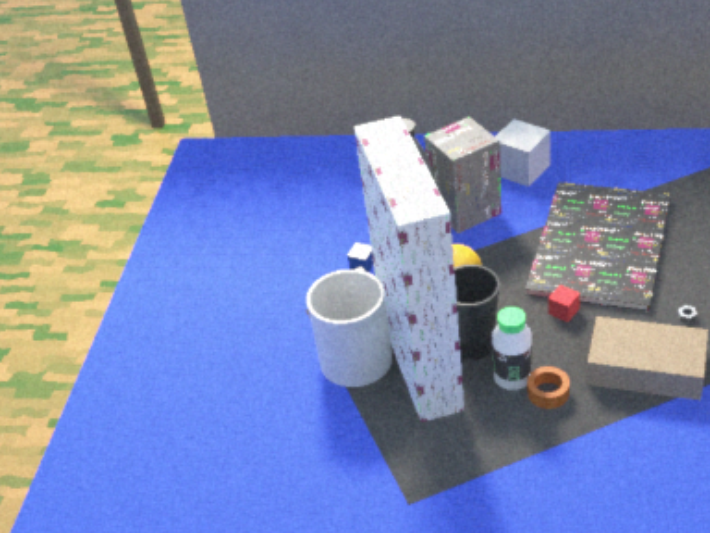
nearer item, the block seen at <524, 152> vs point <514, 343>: point <514, 343>
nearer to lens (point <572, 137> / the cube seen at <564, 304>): cube seen at <564, 304>
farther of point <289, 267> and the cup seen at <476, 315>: point <289, 267>
